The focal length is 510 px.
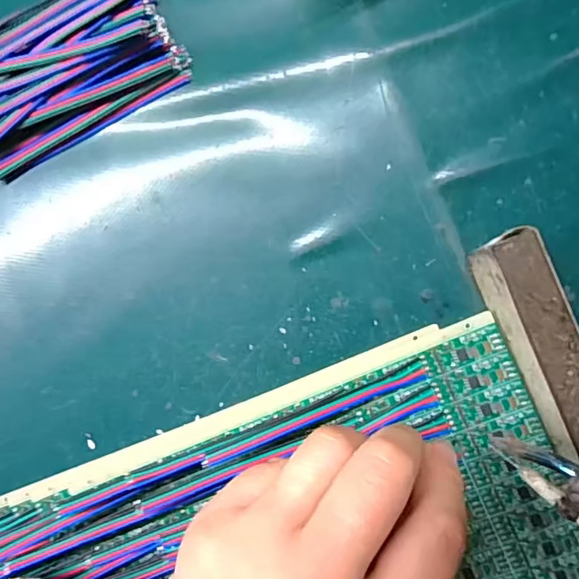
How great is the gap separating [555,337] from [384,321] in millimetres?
62

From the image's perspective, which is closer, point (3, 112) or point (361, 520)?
point (361, 520)

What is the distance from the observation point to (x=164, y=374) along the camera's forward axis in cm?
22.1

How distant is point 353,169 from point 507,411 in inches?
4.60

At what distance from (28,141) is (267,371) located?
0.482 ft

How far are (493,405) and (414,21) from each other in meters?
0.159

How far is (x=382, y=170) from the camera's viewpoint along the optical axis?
0.735 feet

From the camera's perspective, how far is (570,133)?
8.85 inches

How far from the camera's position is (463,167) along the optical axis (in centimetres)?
22.3

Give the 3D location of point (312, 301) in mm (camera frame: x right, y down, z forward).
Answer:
(8, 6, 222)

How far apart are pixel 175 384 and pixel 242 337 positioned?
37 mm

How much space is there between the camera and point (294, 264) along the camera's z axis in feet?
0.729

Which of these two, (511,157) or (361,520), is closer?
(361,520)

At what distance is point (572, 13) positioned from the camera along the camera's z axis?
0.225m

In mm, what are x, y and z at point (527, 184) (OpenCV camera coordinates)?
(95, -41, 224)

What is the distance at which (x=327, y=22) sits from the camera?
22.7 cm

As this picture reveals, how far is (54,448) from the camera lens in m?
0.220

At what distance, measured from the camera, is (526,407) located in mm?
208

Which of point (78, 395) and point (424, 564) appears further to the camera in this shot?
point (78, 395)

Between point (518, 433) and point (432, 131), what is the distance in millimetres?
127

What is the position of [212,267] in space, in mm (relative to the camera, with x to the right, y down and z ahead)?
(-35, -9, 223)
